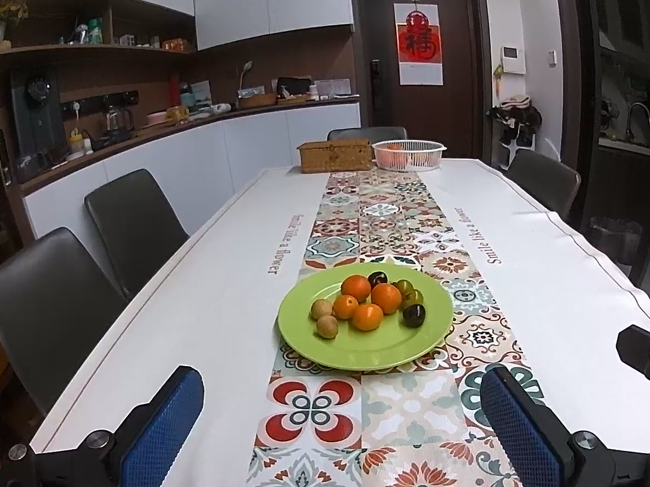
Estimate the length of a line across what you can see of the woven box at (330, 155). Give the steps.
Actual span: about 25.2 cm
Edges: (300, 157), (370, 153)
Apparent span = sqrt((370 - 300)^2 + (157 - 153)^2) = 70 px
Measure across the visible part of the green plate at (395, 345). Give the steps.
Actual span: about 21.9 cm
Edges: (277, 316), (452, 316)
Apparent span = 452 - 277 = 175 px
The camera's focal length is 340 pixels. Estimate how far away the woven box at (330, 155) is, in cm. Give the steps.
Distance = focal length * actual span / apparent span = 340 * 25.2 / 70 = 122.4 cm
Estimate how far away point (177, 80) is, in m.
1.970
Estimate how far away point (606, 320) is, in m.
0.373
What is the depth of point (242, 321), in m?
0.456
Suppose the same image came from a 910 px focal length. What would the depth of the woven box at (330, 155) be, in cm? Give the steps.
Distance = focal length * actual span / apparent span = 910 * 25.2 / 70 = 327.6 cm
